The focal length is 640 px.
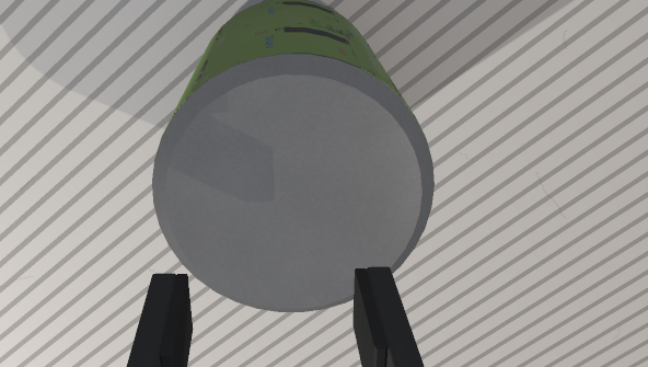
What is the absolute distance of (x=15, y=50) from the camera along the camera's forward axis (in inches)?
9.92

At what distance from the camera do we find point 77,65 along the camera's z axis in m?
0.26

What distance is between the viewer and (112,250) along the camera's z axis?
0.29 metres

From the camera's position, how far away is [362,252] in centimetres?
17.2

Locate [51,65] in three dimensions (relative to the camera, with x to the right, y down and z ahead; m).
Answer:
(-0.111, -0.048, 0.255)

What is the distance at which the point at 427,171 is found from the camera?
16.7 centimetres

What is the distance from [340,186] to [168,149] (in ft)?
0.15

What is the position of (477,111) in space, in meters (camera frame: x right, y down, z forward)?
(0.064, -0.030, 0.275)

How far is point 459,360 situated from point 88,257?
18.9 cm

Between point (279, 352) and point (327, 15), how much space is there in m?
0.17

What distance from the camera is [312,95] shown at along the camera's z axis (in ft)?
0.51

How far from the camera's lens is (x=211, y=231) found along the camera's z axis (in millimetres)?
167

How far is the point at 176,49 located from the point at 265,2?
0.138 ft

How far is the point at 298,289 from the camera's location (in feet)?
0.58

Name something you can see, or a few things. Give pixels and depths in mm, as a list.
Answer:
- can (291,162): 161 mm
